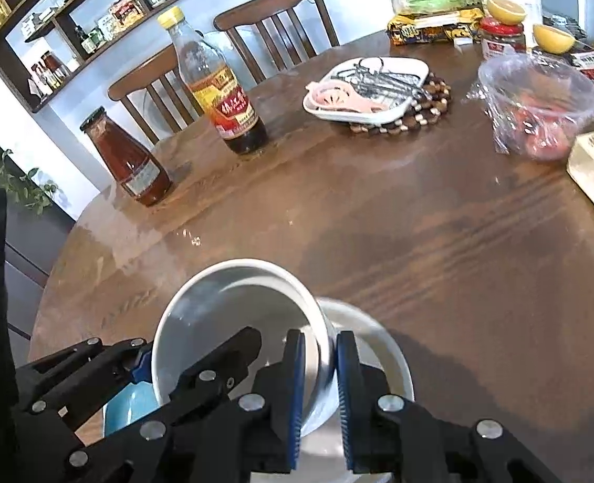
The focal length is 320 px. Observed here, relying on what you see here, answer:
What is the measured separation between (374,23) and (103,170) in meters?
1.507

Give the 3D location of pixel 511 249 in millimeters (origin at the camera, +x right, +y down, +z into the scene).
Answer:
(180, 4, 229)

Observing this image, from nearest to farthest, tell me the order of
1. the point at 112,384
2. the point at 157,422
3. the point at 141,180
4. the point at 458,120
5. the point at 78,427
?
the point at 157,422
the point at 78,427
the point at 112,384
the point at 458,120
the point at 141,180

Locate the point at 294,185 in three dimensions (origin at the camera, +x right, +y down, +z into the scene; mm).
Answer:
(-3, -67, 382)

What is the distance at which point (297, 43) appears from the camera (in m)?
1.128

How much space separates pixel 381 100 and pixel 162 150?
18.59 inches

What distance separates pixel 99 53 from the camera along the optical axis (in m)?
0.930

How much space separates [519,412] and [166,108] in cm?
139.7

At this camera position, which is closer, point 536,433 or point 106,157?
point 536,433

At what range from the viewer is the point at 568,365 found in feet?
0.515

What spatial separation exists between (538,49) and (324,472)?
1.580 ft

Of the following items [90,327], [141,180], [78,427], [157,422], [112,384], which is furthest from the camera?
[141,180]

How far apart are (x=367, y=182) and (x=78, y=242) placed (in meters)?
0.600

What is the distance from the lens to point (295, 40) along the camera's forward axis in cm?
111.8

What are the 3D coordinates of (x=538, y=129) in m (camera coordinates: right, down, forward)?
(0.213, -0.105, 0.217)

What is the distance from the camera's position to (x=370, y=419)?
0.240 feet

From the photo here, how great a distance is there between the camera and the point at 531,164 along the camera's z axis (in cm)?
26.5

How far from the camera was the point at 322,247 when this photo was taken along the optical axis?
0.309 metres

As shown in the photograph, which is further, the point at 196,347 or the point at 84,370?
the point at 196,347

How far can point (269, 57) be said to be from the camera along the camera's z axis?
1.173 m

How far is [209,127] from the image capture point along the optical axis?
592mm

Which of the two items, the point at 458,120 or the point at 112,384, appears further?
the point at 458,120

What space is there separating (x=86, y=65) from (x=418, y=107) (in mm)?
1373
